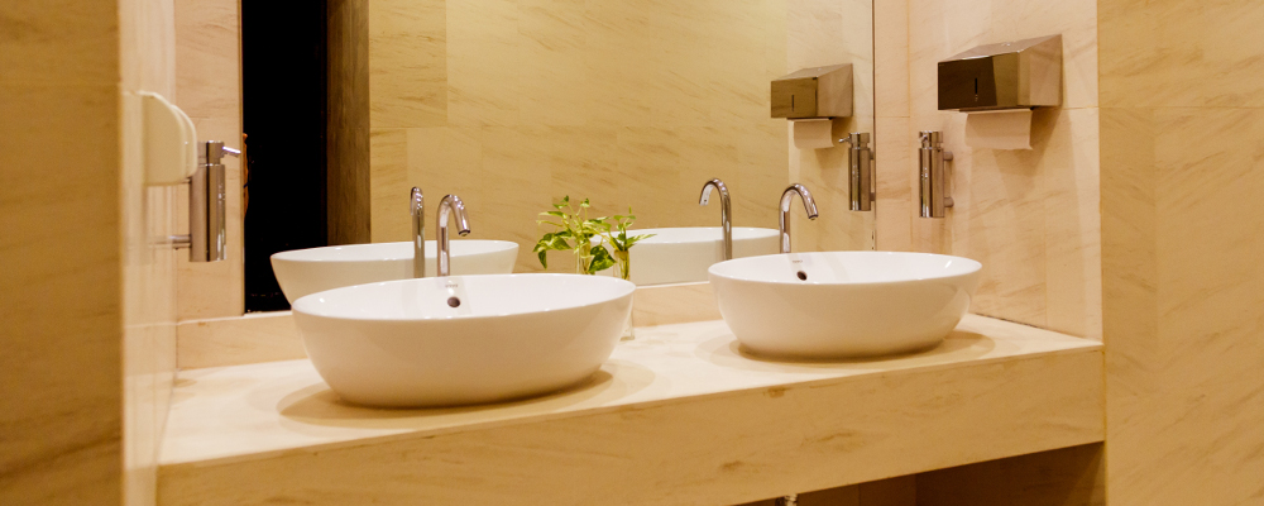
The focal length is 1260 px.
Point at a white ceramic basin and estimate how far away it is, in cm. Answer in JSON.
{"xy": [461, 335], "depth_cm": 159.8}
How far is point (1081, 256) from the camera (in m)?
2.051
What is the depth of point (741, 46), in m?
2.311
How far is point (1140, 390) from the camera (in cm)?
205.1
